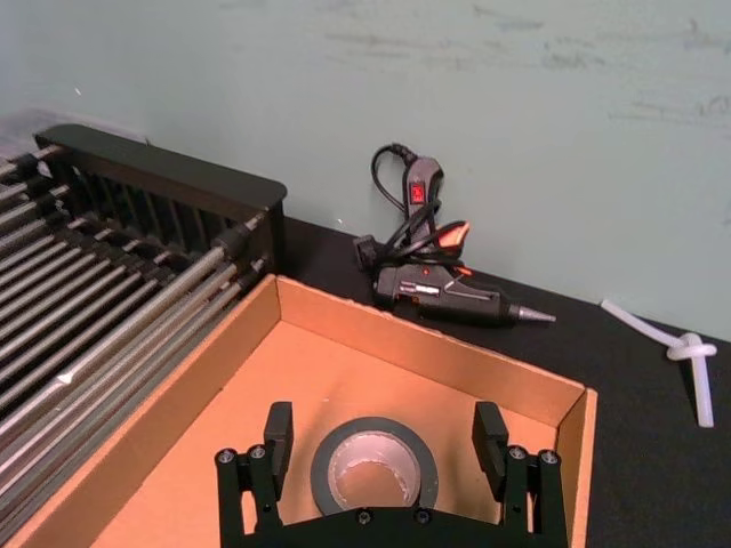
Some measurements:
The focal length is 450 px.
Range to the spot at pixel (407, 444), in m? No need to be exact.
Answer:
0.22 metres
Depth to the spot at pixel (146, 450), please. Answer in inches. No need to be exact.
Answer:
9 inches
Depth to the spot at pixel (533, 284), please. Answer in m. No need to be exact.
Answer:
0.35 metres
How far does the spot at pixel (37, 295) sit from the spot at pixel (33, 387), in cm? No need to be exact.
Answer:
8 centimetres
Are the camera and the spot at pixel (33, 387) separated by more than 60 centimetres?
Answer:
no
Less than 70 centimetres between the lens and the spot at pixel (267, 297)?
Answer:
yes
